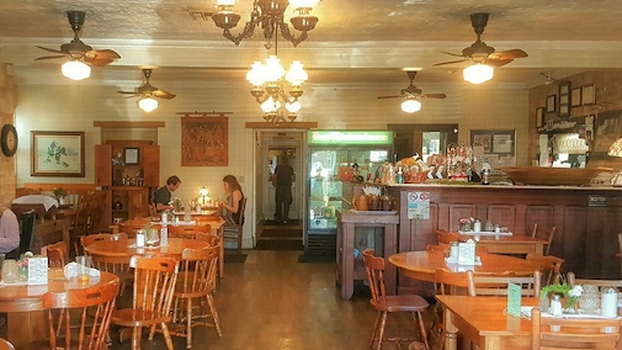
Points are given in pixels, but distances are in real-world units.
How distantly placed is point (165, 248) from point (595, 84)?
23.6 ft

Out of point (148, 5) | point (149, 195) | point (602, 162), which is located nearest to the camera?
point (148, 5)

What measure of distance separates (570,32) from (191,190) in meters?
7.08

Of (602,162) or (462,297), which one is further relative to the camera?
(602,162)

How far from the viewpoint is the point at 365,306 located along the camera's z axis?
712 centimetres

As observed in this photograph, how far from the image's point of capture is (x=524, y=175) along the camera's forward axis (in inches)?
302

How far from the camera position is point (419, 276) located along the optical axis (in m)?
4.67

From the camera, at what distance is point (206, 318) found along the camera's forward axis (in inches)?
250

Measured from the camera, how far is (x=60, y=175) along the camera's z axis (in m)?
11.7

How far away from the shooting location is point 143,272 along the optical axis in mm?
4883

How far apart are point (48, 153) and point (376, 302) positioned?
881 centimetres

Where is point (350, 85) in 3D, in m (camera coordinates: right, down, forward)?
(0.74, -1.70, 11.80)

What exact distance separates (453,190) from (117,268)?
4.07 m

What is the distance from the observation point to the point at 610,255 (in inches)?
298

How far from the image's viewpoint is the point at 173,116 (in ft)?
38.6

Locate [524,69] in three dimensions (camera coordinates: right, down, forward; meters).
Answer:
(3.22, -1.59, 9.57)

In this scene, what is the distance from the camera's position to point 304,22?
3.79m

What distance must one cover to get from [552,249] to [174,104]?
7.32m

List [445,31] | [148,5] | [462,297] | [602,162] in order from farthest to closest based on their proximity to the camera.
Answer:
[602,162]
[445,31]
[148,5]
[462,297]

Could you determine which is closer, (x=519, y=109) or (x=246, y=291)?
(x=246, y=291)

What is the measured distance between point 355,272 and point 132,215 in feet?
18.6

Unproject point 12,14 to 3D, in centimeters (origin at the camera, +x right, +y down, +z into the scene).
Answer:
(-335, -181, 677)
